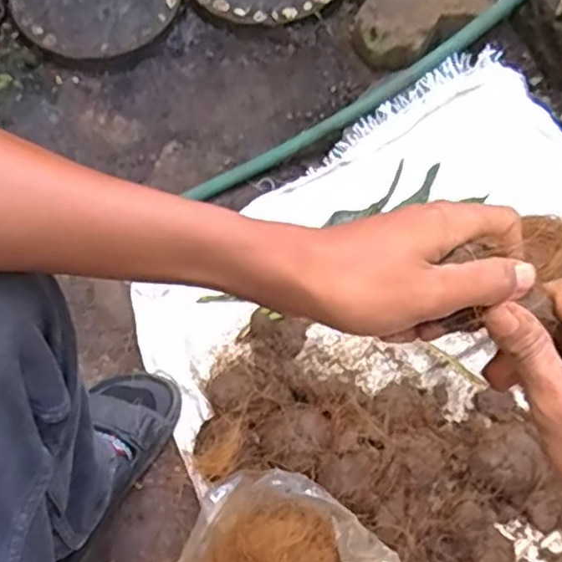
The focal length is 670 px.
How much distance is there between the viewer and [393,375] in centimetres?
78.8

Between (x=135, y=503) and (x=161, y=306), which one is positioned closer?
(x=135, y=503)

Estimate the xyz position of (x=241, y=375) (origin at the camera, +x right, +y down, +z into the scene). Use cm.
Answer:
(-4.5, 10.8, 73.4)

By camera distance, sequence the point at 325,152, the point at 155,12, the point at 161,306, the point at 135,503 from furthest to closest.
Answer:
the point at 155,12
the point at 325,152
the point at 161,306
the point at 135,503

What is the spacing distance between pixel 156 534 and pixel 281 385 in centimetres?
21.7

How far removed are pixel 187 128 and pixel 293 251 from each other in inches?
28.11

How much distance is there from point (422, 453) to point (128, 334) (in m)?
0.37

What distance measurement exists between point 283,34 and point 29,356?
31.50 inches

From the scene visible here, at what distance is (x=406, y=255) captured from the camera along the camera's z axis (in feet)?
1.05

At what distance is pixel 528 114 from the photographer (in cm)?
88.2

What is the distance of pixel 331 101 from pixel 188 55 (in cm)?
21.6

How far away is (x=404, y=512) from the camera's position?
2.203 ft

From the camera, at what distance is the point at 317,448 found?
68.5 cm

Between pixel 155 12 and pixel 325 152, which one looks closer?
pixel 325 152

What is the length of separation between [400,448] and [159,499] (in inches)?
10.72

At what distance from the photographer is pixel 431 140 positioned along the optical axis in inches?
35.18

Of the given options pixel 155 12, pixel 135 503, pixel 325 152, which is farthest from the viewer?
pixel 155 12

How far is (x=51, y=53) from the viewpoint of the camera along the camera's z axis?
96.6 centimetres

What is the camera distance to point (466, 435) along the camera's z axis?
2.398 ft

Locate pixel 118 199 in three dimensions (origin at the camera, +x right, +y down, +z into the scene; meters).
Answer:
(-0.068, -0.033, 0.282)

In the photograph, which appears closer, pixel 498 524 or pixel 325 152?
pixel 498 524

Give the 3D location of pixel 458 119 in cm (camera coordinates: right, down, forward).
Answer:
(21.7, -19.3, 89.0)

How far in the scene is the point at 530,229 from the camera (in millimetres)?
760
